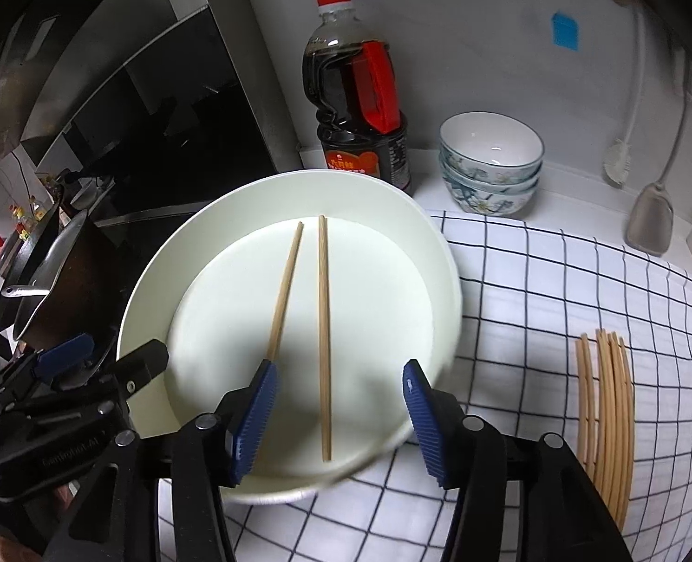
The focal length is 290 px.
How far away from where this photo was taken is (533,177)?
0.232 metres

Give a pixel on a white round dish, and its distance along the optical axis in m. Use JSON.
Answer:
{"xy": [152, 273], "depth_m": 0.249}

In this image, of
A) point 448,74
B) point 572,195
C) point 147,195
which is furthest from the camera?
point 147,195

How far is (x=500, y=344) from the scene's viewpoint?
21.9 cm

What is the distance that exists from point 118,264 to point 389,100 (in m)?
0.356

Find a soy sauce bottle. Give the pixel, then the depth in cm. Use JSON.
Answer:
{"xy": [362, 92], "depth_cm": 23.0}

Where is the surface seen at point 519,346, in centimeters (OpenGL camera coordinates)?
(15.4, -5.5, -21.4)

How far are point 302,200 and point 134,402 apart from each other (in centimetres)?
25.7

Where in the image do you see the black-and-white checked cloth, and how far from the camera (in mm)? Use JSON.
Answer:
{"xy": [546, 287], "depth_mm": 236}

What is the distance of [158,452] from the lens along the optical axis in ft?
0.190

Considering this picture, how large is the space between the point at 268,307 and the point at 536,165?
296mm

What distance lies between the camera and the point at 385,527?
0.150 metres

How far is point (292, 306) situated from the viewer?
25.2cm

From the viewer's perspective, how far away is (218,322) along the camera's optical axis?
0.258m

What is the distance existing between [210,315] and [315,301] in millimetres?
113

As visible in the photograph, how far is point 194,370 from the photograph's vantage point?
23.2 cm

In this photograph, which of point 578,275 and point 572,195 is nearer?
point 578,275

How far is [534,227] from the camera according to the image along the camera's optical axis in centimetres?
26.2

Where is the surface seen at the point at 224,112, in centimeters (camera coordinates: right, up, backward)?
(-14.7, 21.2, -28.6)

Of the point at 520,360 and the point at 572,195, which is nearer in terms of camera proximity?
the point at 520,360
